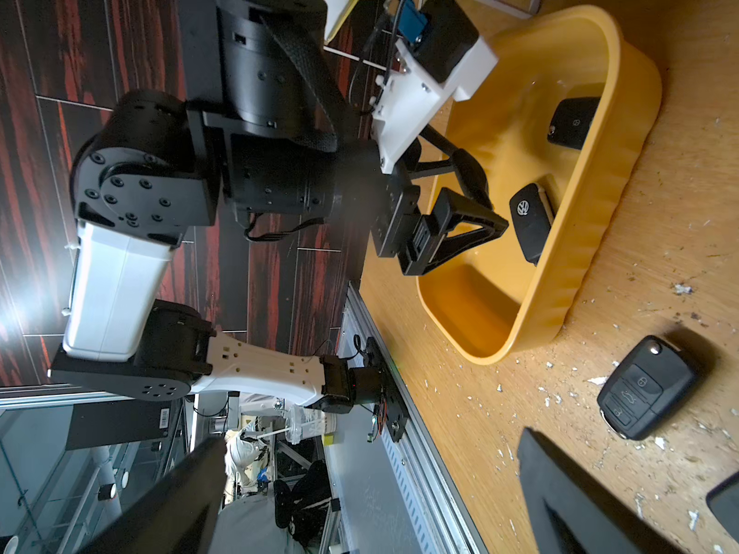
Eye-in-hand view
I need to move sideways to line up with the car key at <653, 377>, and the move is 0.17 meters right.
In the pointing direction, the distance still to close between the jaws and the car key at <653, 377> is 0.08 meters.
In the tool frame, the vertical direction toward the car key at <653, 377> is down.
